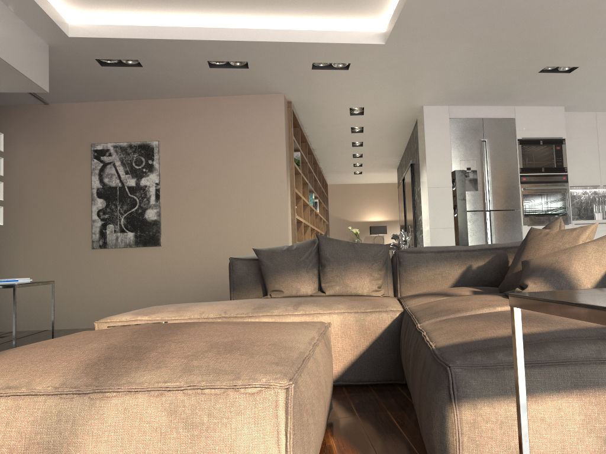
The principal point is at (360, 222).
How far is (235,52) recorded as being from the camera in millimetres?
4619

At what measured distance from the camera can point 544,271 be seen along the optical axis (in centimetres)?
204

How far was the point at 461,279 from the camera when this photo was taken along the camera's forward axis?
127 inches

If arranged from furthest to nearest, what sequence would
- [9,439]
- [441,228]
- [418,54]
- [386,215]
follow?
[386,215] → [441,228] → [418,54] → [9,439]

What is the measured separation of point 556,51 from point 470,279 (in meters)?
2.82

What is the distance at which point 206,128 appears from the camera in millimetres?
5783

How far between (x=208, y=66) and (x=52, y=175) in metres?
2.35

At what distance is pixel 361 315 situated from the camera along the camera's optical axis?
2567 millimetres

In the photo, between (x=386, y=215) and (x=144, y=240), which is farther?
(x=386, y=215)

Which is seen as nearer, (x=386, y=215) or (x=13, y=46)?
(x=13, y=46)

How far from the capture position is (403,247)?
404cm

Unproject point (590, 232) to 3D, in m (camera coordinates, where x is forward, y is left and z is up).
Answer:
(2.27, -1.01, -0.05)

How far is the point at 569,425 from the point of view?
119 centimetres

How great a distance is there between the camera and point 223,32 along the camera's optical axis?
436 cm

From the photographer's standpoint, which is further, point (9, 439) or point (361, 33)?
point (361, 33)

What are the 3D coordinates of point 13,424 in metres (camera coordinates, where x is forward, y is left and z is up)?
(1.12, 0.75, -0.44)

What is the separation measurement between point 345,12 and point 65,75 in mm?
2802

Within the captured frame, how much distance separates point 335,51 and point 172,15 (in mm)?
1389

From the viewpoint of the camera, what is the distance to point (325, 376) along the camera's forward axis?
1.69 meters

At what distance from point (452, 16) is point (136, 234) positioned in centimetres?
396

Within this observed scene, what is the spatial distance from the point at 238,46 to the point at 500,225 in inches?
150

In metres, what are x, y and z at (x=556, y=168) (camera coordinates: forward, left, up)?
(6.74, -2.54, 0.70)

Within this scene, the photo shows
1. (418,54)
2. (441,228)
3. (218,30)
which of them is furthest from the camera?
(441,228)
